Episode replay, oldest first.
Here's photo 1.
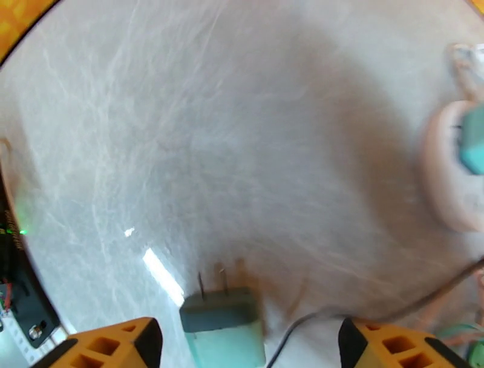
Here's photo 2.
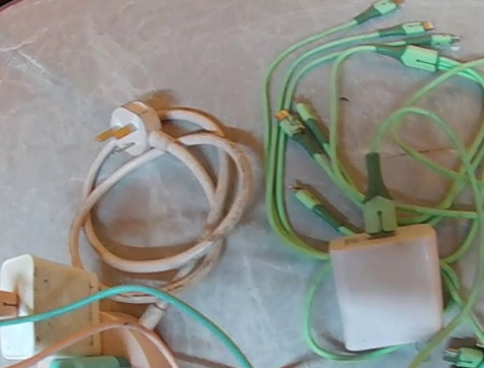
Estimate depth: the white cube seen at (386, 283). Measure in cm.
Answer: 17.9
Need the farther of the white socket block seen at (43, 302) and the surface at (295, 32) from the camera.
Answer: surface at (295, 32)
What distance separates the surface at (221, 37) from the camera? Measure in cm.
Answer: 31.4
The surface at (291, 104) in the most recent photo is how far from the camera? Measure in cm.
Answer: 27.2
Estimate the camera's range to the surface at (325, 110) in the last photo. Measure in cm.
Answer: 26.3
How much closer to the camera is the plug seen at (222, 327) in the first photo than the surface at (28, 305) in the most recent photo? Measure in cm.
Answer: 6.5
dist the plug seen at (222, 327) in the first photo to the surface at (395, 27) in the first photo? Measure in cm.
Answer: 28.0
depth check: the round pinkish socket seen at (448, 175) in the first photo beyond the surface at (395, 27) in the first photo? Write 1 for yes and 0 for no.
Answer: 0
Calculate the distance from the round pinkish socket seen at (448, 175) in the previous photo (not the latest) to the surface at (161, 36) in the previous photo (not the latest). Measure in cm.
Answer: 23.0
